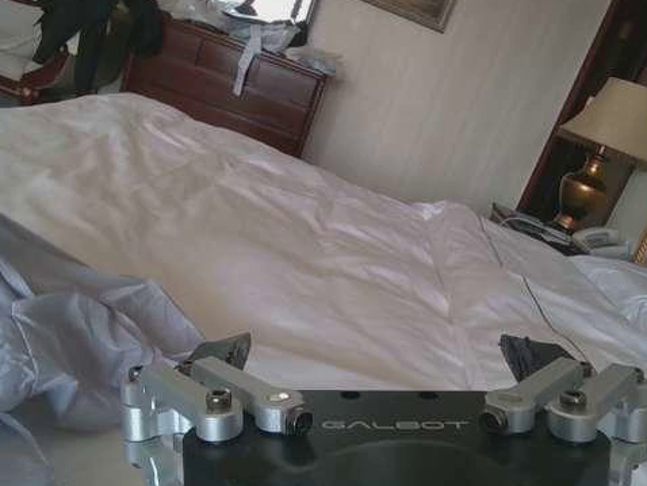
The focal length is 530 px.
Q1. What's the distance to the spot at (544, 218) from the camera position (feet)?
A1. approximately 12.1 feet

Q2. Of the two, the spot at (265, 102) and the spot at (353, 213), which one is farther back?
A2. the spot at (265, 102)

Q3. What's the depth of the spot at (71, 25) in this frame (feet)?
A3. approximately 9.2 feet

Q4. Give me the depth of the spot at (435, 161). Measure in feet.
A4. approximately 12.3 feet

